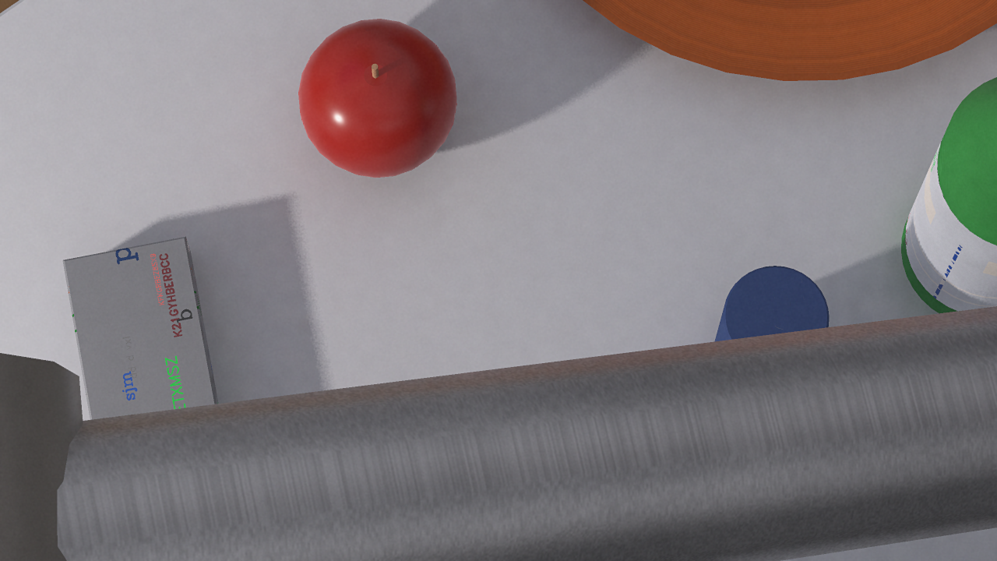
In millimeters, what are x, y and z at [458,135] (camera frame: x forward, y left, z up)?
(1359, 16, 59)

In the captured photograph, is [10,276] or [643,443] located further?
[10,276]

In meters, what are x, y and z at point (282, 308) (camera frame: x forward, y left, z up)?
(1.340, 0.086, -0.011)

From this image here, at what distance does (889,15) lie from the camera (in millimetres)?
1358

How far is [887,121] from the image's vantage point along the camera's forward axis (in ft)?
4.47

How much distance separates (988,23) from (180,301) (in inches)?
13.48

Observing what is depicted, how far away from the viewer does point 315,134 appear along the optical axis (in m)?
1.32

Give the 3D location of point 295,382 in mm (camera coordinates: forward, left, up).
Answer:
(1332, 81, -40)

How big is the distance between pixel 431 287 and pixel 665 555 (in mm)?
368

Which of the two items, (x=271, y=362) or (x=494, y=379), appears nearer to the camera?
(x=494, y=379)

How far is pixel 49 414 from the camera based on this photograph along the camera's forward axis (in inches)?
36.36

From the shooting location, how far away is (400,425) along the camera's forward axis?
96.1cm

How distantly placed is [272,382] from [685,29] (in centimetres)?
21.9

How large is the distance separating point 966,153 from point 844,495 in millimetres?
240

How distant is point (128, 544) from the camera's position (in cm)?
92.1

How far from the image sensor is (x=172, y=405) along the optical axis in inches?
51.40

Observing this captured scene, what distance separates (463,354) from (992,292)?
0.21 m

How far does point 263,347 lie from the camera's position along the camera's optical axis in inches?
52.58

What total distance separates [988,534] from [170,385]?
1.070 ft

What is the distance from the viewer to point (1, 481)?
90.4cm

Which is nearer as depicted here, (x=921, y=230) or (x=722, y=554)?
(x=722, y=554)
